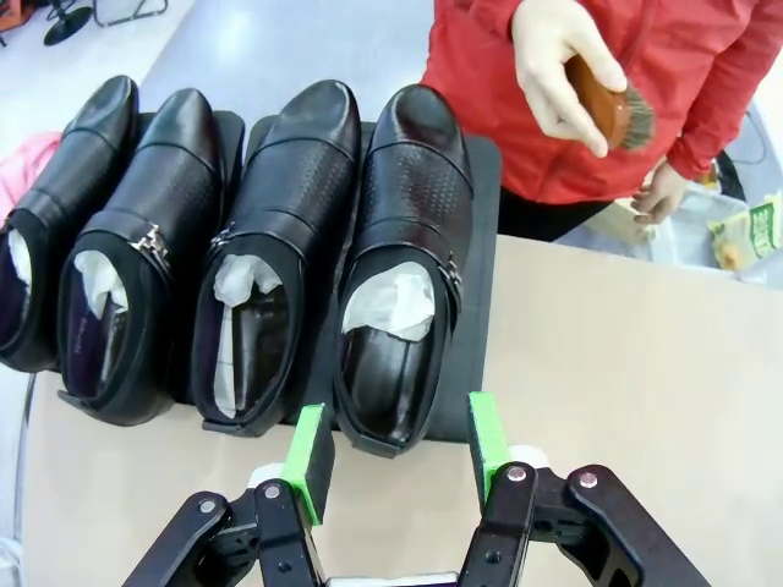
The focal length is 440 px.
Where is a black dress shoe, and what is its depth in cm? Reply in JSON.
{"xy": [282, 232], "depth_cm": 25.0}
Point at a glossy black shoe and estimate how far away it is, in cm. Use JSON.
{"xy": [414, 219], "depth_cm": 27.5}
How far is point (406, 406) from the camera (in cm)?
25.9
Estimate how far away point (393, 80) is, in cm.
169.8
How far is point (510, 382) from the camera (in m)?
0.414
